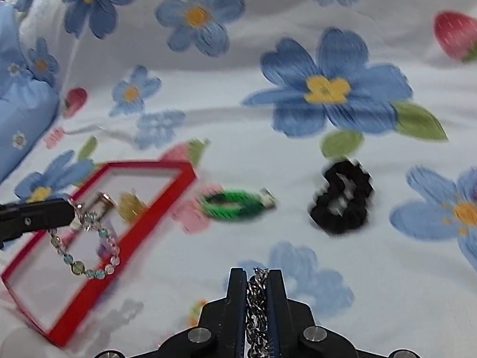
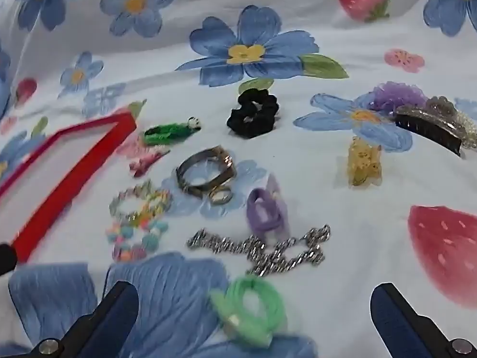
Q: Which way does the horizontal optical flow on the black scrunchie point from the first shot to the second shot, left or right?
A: left
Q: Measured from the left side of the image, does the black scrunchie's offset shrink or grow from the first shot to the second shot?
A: shrink
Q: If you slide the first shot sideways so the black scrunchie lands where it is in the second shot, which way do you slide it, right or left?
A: left
